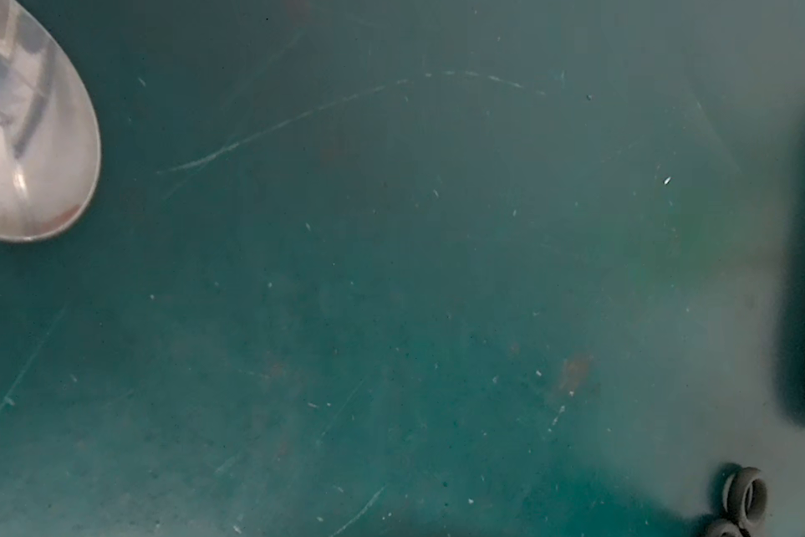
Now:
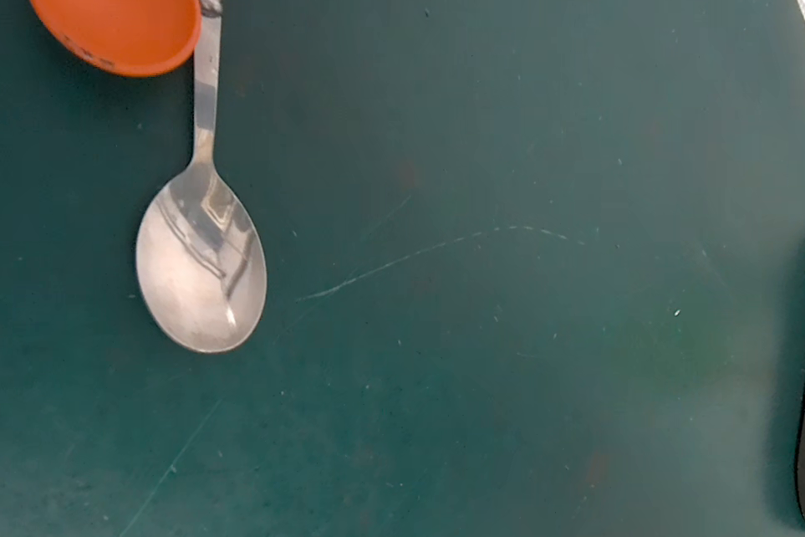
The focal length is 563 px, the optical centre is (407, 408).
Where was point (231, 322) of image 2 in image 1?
[25, 190]
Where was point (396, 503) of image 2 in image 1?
[324, 427]
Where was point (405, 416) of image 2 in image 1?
[326, 320]
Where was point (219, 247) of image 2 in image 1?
[0, 84]
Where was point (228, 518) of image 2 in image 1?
[98, 458]
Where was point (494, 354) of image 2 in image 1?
[436, 238]
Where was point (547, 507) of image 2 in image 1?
[517, 420]
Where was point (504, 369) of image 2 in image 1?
[451, 256]
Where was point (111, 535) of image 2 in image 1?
out of view
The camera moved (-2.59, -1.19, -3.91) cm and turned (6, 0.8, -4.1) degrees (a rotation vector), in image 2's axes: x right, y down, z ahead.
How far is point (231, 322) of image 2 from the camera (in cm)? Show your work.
In image 1: (25, 190)
Lens distortion: small, but non-square pixels can throw off triangulation
Depth by eye ≈ 15.5 cm
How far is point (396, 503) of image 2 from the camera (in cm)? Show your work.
In image 1: (324, 427)
Lens distortion: small
Without the rotation = (324, 427) rotated by (-6, -0.8, 4.1) degrees = (312, 480)
Parallax in x = 312 - 396 = -84 px
Pixels from centre = 312 - 407 = -95 px
Depth = (focal length * move right - pixels from centre * move ahead) / parallax = (563 * (-2.59) - (-95) * (-3.91)) / (-84) = (-1458.17 - 371.45) / (-84) = -1829.62 / (-84) = 21.8 cm
